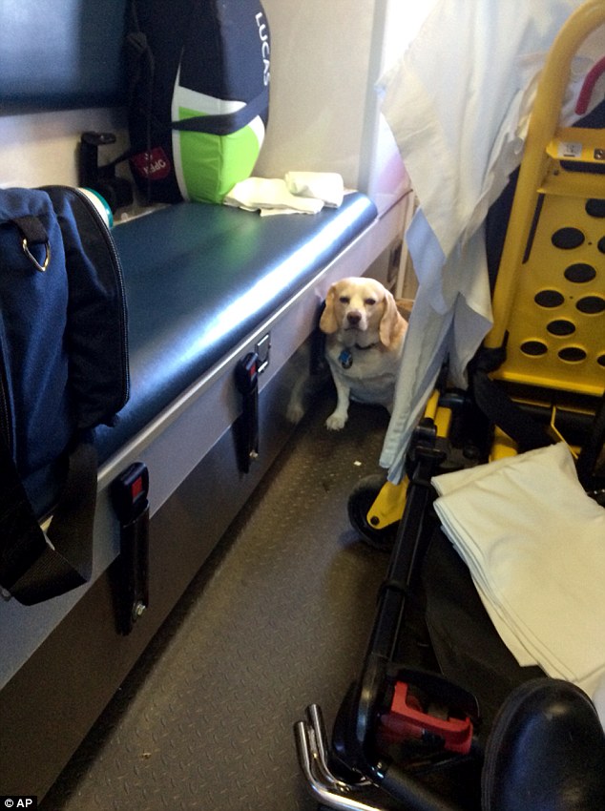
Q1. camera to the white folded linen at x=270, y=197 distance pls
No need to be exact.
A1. Roughly 1.9 meters

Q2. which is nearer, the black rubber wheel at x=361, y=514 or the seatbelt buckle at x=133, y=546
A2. The seatbelt buckle

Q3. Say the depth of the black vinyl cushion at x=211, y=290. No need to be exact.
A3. Roughly 1.4 meters

